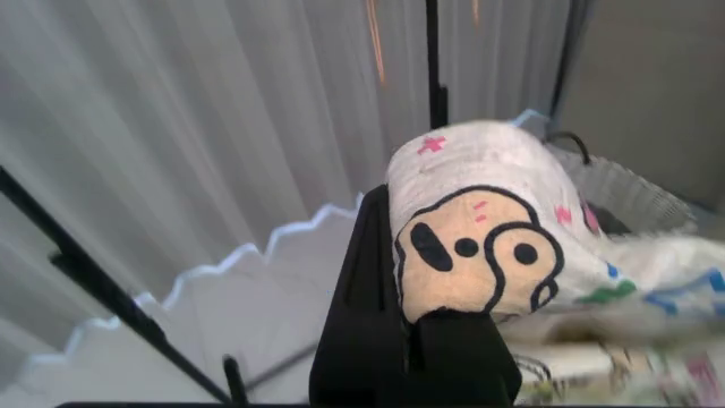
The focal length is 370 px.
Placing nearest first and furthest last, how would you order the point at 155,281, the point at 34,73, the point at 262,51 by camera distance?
1. the point at 34,73
2. the point at 262,51
3. the point at 155,281

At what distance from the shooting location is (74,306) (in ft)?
4.14

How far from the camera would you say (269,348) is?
47.27 inches

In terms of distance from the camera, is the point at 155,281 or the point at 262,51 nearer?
the point at 262,51

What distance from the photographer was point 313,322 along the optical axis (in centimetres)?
124.6

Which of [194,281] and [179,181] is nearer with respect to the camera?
[179,181]

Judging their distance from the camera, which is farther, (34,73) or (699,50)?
(699,50)

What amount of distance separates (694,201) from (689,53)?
0.54m

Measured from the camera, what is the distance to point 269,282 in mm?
1397

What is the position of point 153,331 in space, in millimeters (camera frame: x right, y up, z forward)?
(-410, -250, 725)

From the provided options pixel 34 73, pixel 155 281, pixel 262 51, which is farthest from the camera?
pixel 155 281

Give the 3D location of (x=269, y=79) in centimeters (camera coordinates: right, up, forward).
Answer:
(-28.7, 39.8, 116.2)

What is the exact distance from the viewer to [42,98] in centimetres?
90.7

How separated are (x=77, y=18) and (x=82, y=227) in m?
0.60

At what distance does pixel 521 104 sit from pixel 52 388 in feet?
7.29

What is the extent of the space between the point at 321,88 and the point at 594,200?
35.38 inches

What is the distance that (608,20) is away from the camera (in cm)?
138.1

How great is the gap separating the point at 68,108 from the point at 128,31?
256mm

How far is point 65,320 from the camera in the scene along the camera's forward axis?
4.184 ft

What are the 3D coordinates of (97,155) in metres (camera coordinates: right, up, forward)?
(-0.751, 0.143, 1.045)

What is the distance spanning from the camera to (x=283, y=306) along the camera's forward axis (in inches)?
51.70

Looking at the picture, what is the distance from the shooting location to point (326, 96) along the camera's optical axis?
49.91 inches

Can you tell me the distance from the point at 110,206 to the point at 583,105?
1.86 metres
